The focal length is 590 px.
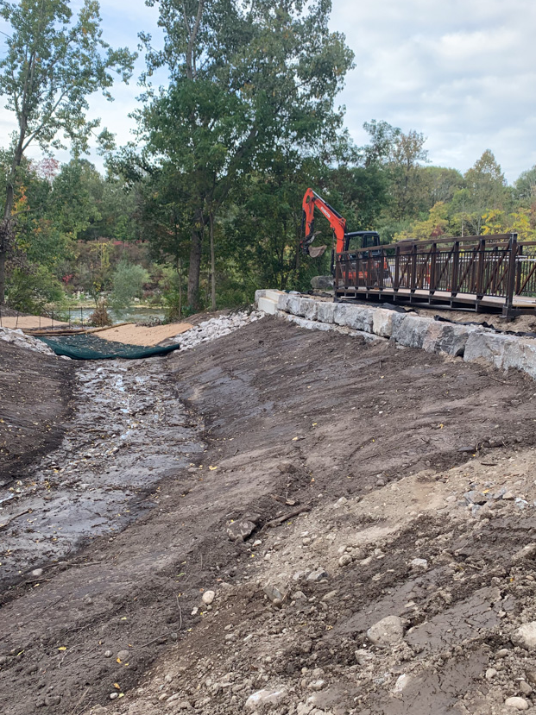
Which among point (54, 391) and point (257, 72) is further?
point (257, 72)

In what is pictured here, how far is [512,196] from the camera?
50421mm

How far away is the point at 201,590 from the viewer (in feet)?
13.7

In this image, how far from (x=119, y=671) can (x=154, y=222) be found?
27.1 m

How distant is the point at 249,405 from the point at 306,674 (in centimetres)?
766

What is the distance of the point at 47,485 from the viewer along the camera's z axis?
7.29 m

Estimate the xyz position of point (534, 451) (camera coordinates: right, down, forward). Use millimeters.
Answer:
(2204, 778, 4867)

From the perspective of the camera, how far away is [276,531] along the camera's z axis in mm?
4991

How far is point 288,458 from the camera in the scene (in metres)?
6.75

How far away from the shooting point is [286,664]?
9.85ft

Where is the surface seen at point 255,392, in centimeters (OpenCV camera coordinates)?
(-23, 67, 1117)

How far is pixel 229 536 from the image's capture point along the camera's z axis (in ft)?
16.4

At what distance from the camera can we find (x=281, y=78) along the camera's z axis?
28.3m

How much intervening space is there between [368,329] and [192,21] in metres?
23.8

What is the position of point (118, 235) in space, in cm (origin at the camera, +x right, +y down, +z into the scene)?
(-1003, -823, 4021)

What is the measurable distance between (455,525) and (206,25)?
3112 centimetres

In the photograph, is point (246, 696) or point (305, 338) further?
point (305, 338)

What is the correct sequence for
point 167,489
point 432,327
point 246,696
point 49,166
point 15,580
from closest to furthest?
point 246,696 < point 15,580 < point 167,489 < point 432,327 < point 49,166

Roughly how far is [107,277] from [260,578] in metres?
48.7

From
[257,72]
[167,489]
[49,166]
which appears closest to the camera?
[167,489]

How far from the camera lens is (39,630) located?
13.3 feet

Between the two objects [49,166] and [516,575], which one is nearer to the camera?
[516,575]

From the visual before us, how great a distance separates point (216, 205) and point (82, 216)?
10.0 m
